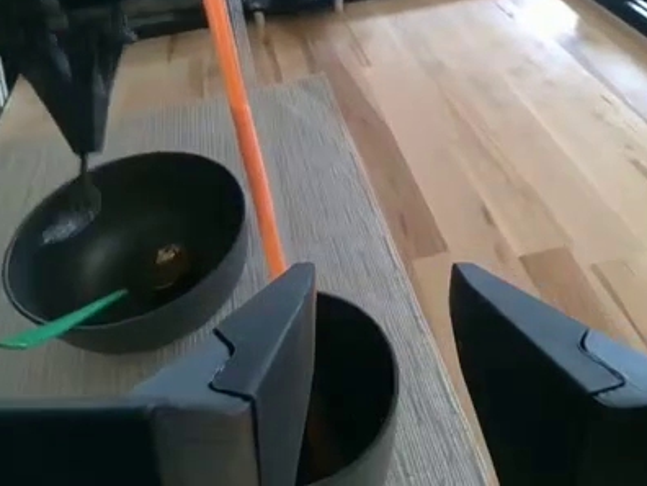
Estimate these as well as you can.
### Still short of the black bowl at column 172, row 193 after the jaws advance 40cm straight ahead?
Nope.

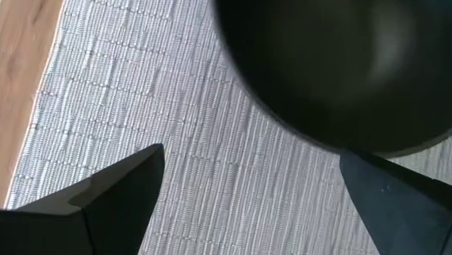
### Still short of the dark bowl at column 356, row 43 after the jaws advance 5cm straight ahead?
Yep.

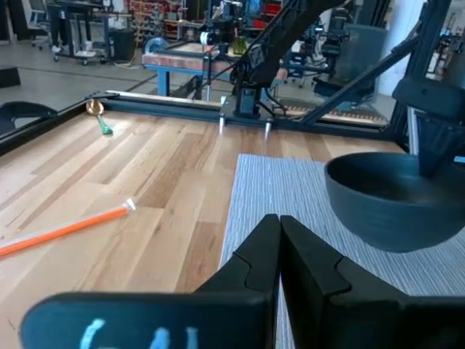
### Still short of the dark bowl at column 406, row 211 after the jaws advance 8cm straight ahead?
Yep.

